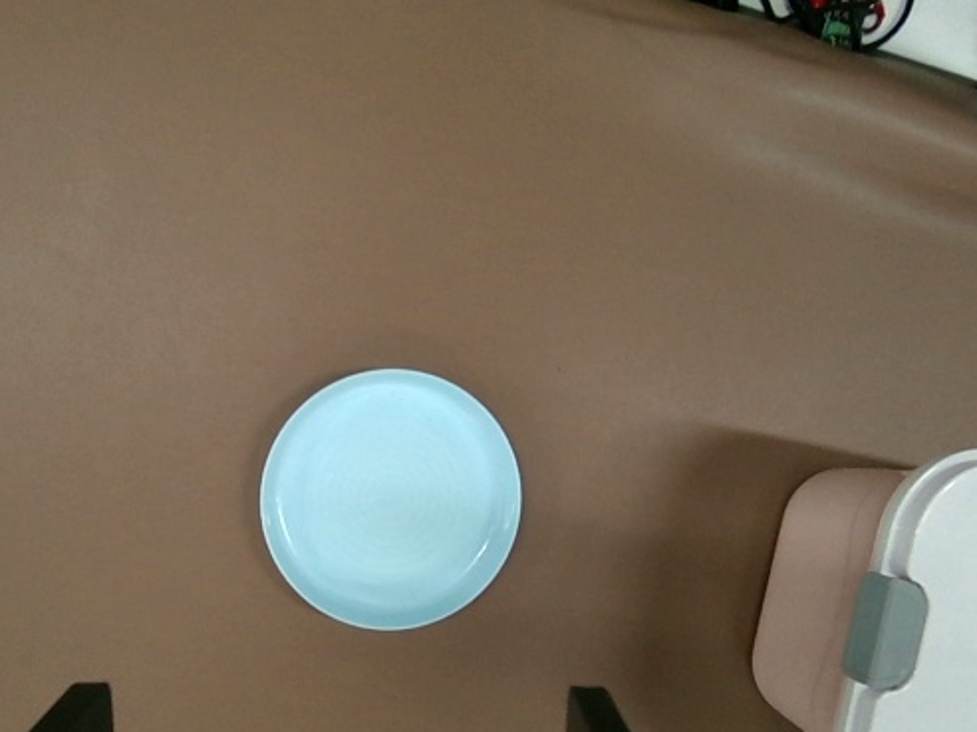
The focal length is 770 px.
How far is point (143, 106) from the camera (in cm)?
52.9
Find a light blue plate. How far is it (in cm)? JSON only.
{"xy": [392, 485], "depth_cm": 55.9}
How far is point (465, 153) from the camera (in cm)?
55.7
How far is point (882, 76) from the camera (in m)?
0.594
